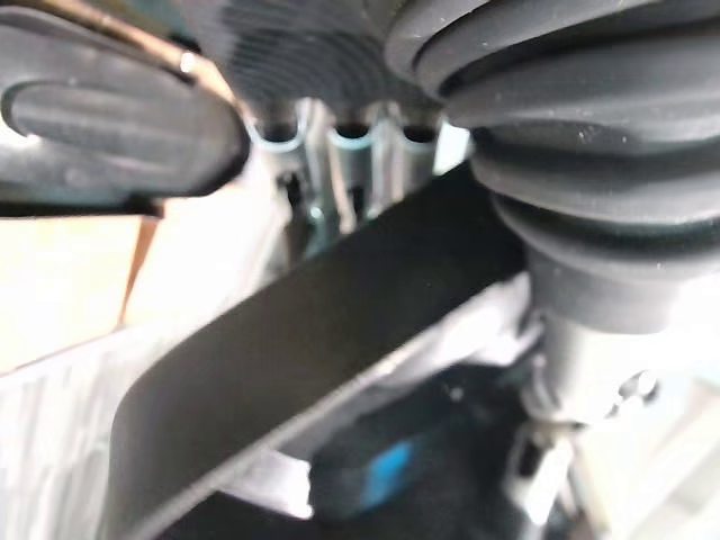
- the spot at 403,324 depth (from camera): 75 mm.
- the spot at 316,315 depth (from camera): 78 mm.
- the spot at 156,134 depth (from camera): 352 mm.
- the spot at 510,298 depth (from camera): 100 mm.
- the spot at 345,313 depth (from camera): 78 mm.
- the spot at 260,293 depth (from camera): 87 mm.
